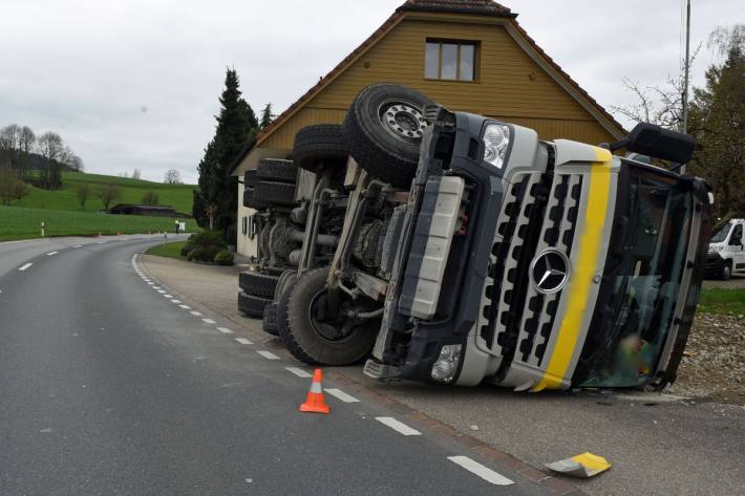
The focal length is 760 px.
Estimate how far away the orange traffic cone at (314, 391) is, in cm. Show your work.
Opposite edges: (316, 368), (316, 413)
Actual size ≈ 35.3 cm
Apparent size = 413 - 368 = 45 px
Distance from the camera = focal length · actual size / apparent size = 760 · 35.3 / 45 = 596.2 cm
